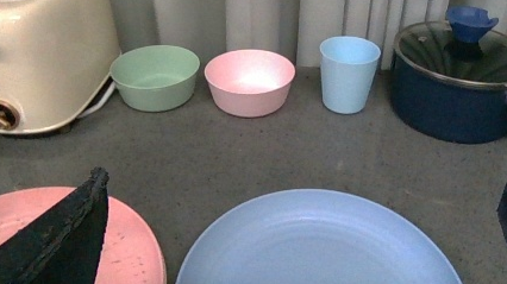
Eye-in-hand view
In the end effector's own frame, reaching the light blue round matte plate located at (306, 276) takes a move of 30 millimeters right, 272 millimeters down and 190 millimeters forward.
